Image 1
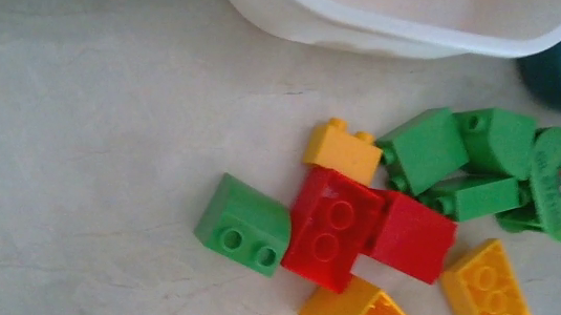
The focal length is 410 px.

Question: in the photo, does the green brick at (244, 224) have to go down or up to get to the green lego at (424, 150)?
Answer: up

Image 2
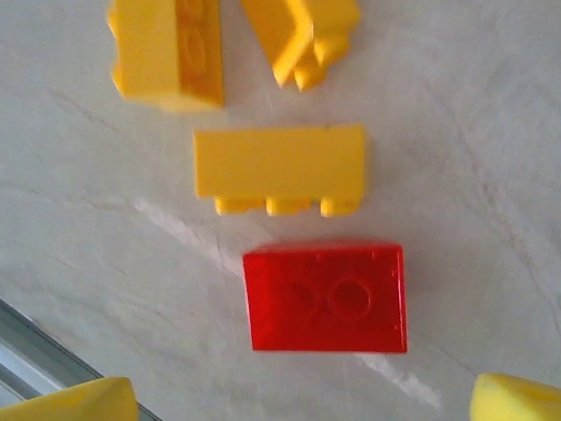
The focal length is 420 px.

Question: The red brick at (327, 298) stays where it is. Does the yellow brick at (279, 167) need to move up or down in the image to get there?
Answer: down

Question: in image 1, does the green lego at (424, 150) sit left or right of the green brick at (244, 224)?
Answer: right

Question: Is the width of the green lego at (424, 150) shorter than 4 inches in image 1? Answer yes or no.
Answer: yes

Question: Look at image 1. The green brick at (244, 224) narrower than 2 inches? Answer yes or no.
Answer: yes

